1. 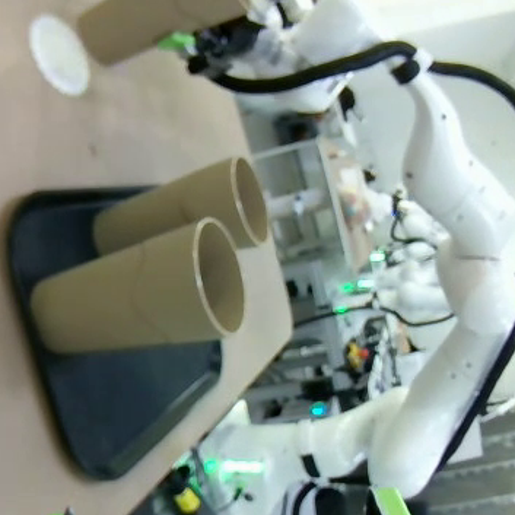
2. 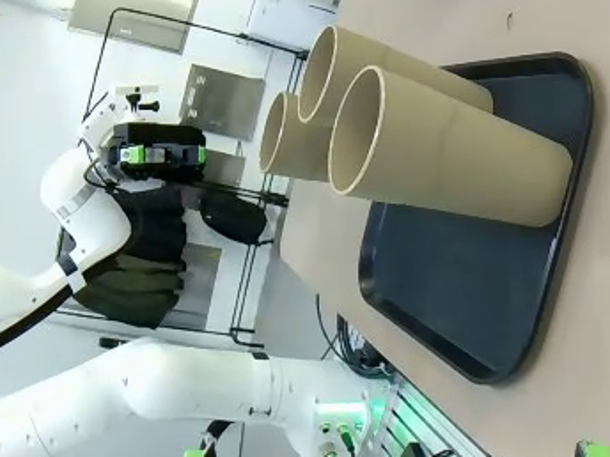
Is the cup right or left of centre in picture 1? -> Left
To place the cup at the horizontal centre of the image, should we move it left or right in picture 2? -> Left
